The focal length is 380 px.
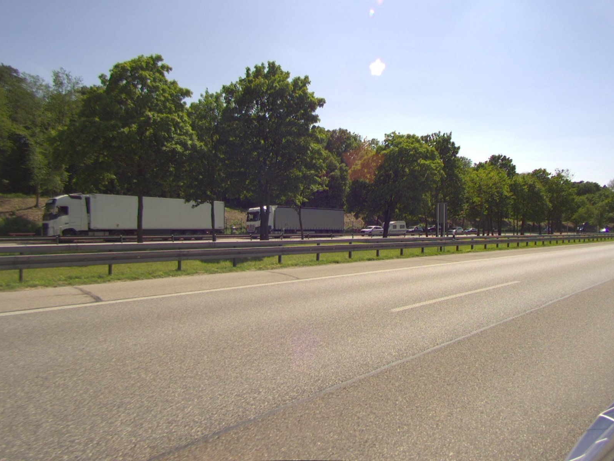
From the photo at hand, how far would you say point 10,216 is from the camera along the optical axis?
39367 millimetres

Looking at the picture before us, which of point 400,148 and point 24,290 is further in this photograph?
point 400,148

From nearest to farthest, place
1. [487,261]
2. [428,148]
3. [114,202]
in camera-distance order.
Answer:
1. [487,261]
2. [114,202]
3. [428,148]

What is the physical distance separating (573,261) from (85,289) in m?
18.6

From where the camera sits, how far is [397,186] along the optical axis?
34.2m

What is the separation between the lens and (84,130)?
15682mm

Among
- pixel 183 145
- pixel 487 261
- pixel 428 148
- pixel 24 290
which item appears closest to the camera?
pixel 24 290

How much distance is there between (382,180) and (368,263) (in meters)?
24.4

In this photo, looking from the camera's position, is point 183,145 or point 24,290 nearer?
point 24,290

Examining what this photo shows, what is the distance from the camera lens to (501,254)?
812 inches

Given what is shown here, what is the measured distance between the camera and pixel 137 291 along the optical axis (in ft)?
28.1

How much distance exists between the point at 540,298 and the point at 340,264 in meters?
7.87

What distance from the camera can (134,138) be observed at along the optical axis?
17.0 metres

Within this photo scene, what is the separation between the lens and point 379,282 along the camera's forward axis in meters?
10.1

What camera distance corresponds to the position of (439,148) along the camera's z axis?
43.7m

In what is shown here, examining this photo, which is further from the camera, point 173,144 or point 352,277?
point 173,144

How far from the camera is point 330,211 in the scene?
5467 cm

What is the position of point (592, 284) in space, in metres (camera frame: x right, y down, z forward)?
(7.33, 1.33, 9.81)

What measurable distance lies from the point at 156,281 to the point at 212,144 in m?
15.3

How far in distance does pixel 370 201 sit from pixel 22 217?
3597cm

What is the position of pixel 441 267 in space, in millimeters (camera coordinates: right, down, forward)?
(4956, 1300, 14115)

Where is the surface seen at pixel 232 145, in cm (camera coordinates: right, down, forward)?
(-454, -498, 2316)

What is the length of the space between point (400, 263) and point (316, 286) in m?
6.92
